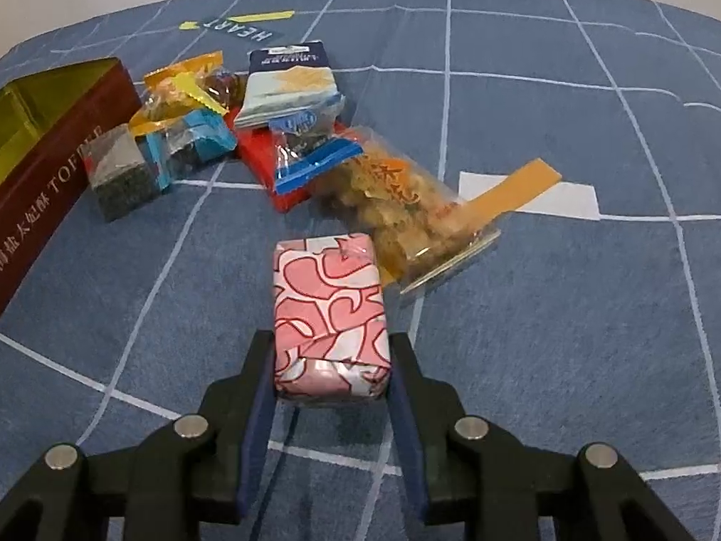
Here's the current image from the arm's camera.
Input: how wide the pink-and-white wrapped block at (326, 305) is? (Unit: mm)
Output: 30 mm
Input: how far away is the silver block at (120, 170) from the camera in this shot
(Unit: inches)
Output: 8.9 in
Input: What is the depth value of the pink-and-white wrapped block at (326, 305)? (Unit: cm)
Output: 11.8 cm
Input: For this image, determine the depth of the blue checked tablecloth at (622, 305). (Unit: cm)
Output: 15.2 cm
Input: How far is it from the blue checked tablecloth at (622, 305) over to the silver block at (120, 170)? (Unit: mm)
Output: 260 mm
